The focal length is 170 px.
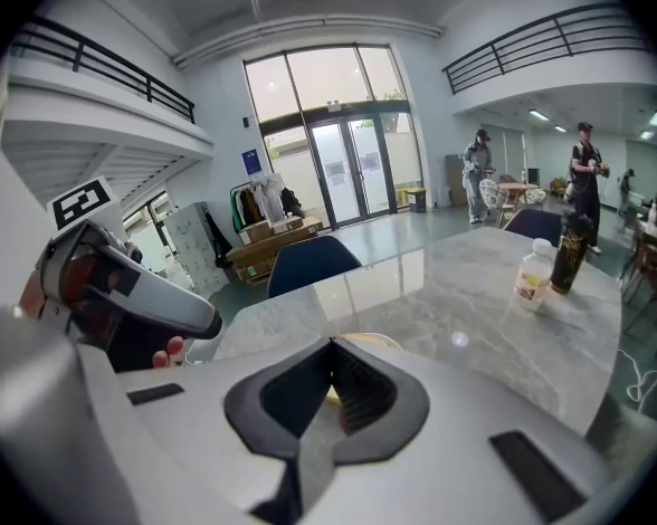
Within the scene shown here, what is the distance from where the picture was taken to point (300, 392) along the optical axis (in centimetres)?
7.7

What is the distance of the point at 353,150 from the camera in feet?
10.674

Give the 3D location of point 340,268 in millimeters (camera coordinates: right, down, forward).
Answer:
(51, 27, 729)

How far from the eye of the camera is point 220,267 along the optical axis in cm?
310.0

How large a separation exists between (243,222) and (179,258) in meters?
1.736

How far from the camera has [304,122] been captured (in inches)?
113.66

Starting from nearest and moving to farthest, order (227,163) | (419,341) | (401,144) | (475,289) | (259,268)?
(419,341)
(475,289)
(259,268)
(227,163)
(401,144)

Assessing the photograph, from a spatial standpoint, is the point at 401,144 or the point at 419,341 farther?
the point at 401,144

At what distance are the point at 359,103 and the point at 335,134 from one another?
943 millimetres

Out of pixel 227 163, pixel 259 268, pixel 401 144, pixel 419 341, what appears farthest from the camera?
pixel 401 144

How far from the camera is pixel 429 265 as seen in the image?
0.502m

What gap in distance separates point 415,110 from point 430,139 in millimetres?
769

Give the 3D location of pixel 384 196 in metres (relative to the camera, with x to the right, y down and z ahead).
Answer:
(1.337, -1.577, 3.722)

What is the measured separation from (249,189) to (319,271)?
282.8 centimetres

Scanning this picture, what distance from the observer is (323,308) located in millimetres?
465

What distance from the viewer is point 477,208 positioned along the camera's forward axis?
2222 mm

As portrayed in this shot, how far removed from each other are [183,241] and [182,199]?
0.963 metres

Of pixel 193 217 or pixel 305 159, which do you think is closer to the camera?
pixel 193 217

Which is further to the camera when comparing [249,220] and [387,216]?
[387,216]

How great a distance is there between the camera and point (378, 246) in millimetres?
2629

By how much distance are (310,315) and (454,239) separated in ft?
2.082

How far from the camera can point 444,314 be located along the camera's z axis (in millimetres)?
328

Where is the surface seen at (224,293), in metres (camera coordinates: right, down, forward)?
(-1.957, 0.584, 2.870)
